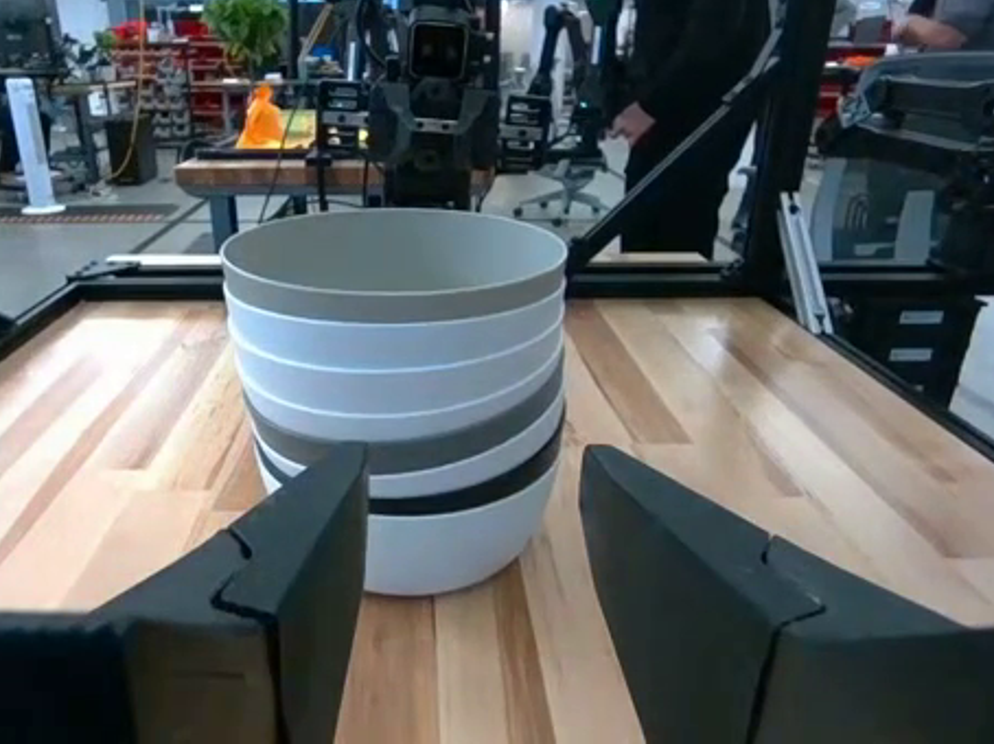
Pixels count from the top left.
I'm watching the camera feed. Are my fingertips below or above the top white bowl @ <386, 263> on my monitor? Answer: The fingertips appear below the top white bowl @ <386, 263> in the 2D image.
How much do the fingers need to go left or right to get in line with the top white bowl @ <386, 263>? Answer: About 31 mm to the left, I think.
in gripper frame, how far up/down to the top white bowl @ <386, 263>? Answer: Go 31 mm down.
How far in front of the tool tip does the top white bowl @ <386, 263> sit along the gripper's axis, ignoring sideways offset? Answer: 290 mm ahead.
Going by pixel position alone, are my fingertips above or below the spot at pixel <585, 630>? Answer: The fingertips appear above the spot at pixel <585, 630> in the frame.
